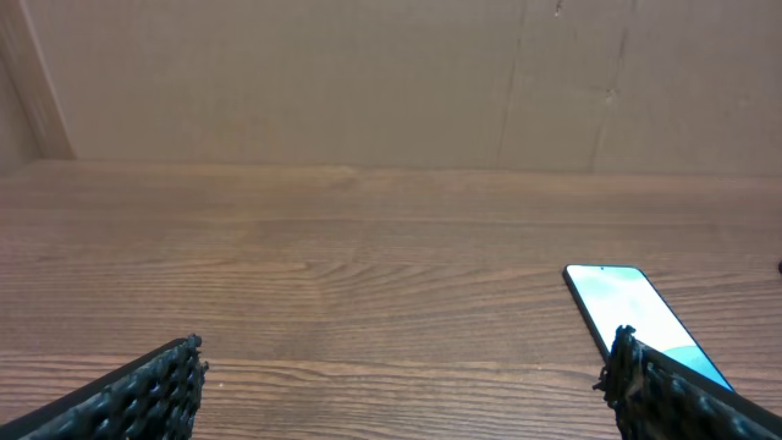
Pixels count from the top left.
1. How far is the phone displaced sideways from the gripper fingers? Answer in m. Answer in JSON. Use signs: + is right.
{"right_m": 0.204}
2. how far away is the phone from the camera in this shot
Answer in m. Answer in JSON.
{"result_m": 0.356}
